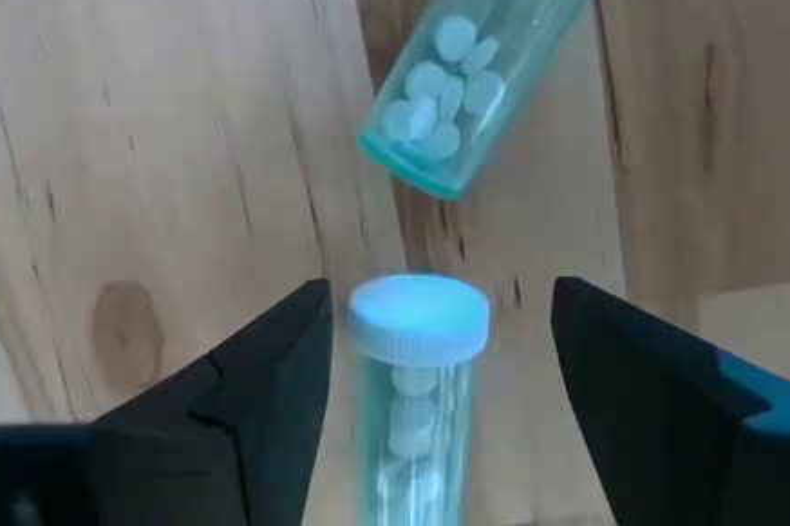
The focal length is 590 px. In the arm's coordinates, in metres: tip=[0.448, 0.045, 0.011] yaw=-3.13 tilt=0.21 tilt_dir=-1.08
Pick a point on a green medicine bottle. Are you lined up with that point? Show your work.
Green medicine bottle: pixel (416, 400)
Spot straight below the gripper: (452, 300)
Error right in the image ~ -0.006 m
Error up in the image ~ -0.022 m
Image right, in the arm's axes = (cos(yaw), sin(yaw)) = (cos(-3.13), sin(-3.13)) = (-1.000, -0.012)
Image up, in the arm's axes = (-sin(yaw), cos(yaw)) = (0.012, -1.000)
Move = error right * image right + error up * image up = -0.006 * (-1.000, -0.012) + (-0.022) * (0.012, -1.000) = (0.006, 0.022) m
New position = tip + move = (0.448, 0.045) + (0.006, 0.022) = (0.454, 0.067) m
Length of the move = sqrt(0.006**2 + 0.022**2) = 0.023 m
Lined up (within 0.02 m)? 0.023 >= 0.02, so no
